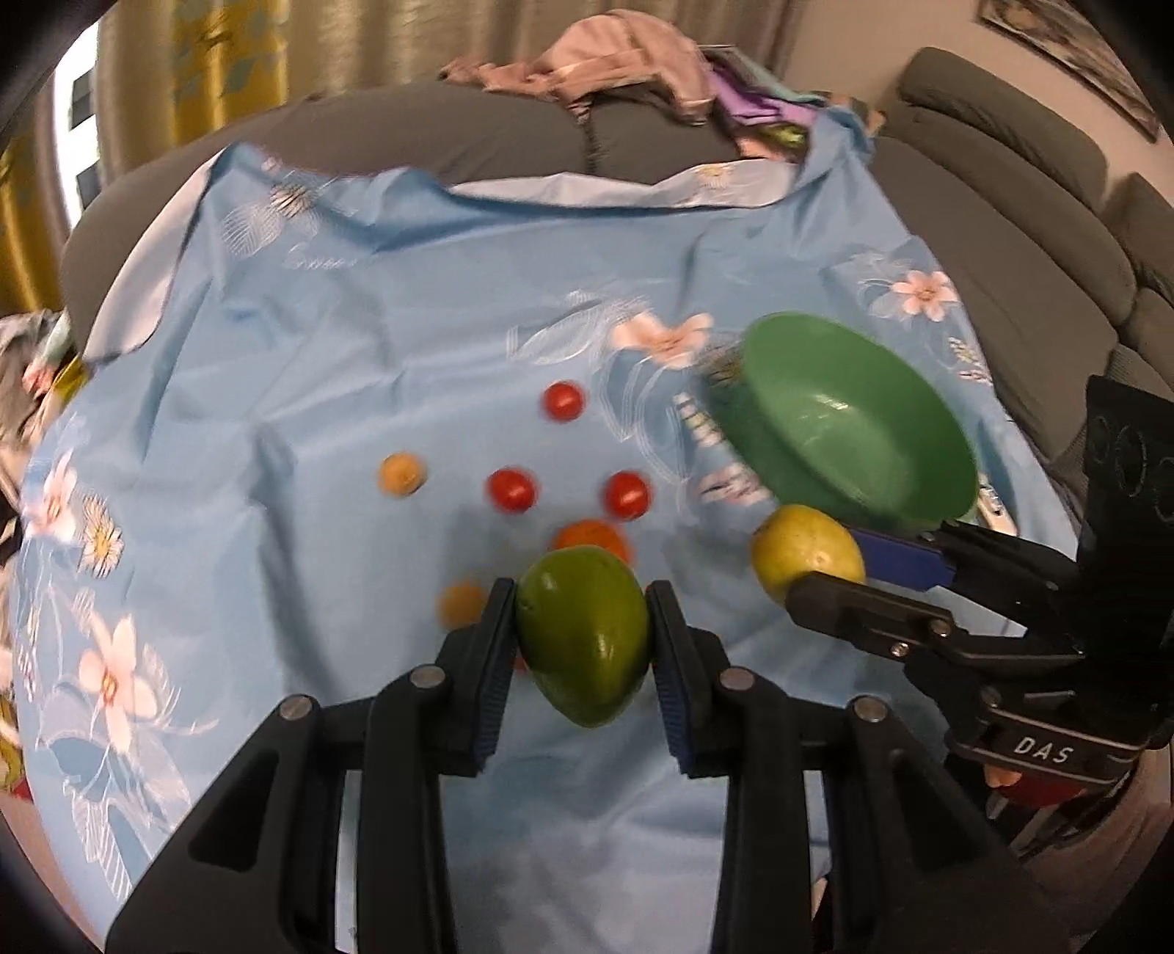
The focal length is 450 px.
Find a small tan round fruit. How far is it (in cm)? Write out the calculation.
Pixel: (401, 474)
Edges: (402, 452), (402, 497)
Span in pixels = 497 - 452 = 45 px
Real span: about 2.6 cm
Depth = focal length * real span / span in pixels = 450 * 2.6 / 45 = 26.0 cm
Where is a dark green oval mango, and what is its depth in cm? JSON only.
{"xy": [583, 635], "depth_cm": 9.5}
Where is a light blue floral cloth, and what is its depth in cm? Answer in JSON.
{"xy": [293, 368], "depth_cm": 27.4}
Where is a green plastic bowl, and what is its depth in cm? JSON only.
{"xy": [916, 426], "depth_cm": 30.6}
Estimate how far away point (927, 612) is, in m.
0.10
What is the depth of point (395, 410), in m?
0.28
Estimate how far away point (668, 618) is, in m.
0.10
